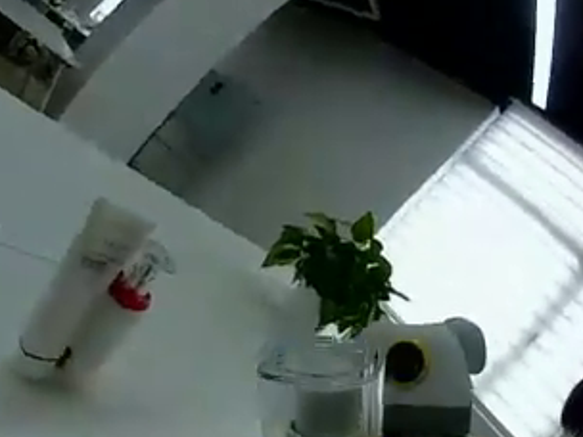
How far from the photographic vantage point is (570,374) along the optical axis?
71.66 inches

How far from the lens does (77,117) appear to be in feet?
7.833

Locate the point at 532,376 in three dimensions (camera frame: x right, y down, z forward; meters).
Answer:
(1.392, 0.892, 1.918)

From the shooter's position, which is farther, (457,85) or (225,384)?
(457,85)

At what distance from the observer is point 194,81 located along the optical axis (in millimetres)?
2752

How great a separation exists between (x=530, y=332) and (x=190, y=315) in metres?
2.118

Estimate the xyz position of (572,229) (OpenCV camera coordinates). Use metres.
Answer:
(1.749, 0.023, 2.101)

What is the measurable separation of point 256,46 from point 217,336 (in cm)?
351.5

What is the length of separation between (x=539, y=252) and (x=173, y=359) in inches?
92.23

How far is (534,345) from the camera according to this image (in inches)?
77.96

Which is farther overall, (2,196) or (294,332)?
(294,332)

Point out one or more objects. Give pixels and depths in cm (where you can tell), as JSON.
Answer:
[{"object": "clear cap", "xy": [321, 418]}, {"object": "potted plant", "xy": [340, 265], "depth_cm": 102.8}, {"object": "white tube", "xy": [81, 278], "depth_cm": 28.0}, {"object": "small red-capped bottle", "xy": [135, 290], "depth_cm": 32.1}]

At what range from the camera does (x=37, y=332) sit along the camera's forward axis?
281mm

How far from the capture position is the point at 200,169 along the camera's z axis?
3.372 m

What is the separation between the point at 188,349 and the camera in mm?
582

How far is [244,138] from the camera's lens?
10.828 ft

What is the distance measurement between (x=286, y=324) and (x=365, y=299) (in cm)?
22.4

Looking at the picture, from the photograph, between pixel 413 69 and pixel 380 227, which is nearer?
pixel 380 227
